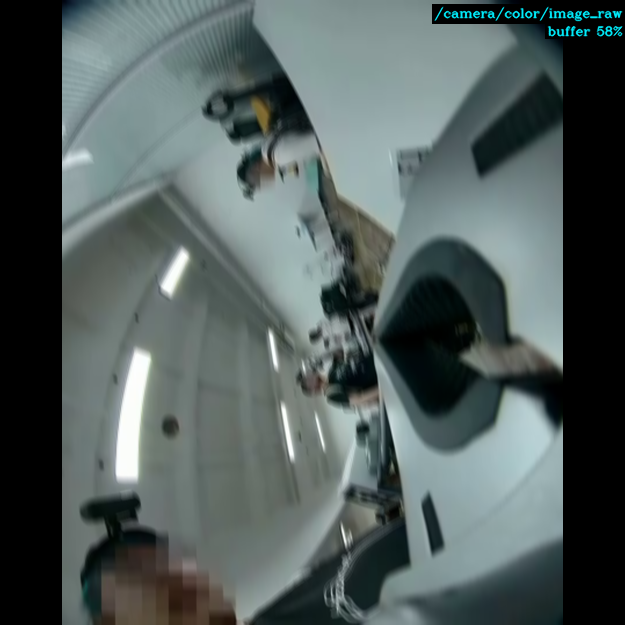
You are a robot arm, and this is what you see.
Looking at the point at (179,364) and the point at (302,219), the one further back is the point at (302,219).
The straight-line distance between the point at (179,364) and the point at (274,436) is 328 cm.
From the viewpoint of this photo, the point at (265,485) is 284 cm away.
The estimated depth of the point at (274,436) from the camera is 408 cm.
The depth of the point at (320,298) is 605 cm.
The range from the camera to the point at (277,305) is 602 cm.
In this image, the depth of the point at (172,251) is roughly 339 cm.
